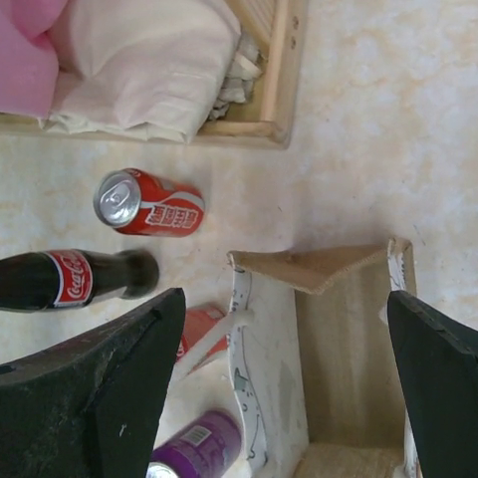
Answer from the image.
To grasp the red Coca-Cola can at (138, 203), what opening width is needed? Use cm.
Roughly 6.0 cm

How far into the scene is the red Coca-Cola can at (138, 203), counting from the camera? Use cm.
Roughly 35.9 cm

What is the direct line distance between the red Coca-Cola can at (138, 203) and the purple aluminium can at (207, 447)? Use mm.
Roughly 247 mm

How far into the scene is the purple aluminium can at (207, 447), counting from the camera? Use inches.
Roughly 15.1 in

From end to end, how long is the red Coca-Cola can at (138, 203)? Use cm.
Roughly 11.4 cm

